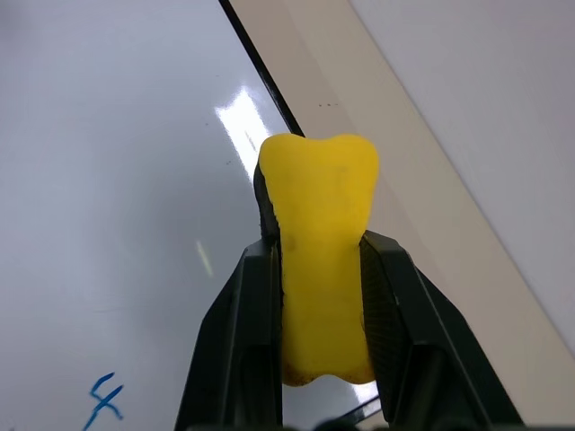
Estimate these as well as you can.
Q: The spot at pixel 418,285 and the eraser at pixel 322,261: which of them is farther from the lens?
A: The eraser at pixel 322,261.
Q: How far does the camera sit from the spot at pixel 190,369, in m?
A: 0.061 metres.
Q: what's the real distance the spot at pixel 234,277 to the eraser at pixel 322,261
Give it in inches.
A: 1.0 inches.
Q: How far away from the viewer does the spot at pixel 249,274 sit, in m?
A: 0.075 metres.
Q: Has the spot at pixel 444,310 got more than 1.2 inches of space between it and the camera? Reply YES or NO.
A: YES.
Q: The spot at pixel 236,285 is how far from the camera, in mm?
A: 74 millimetres.
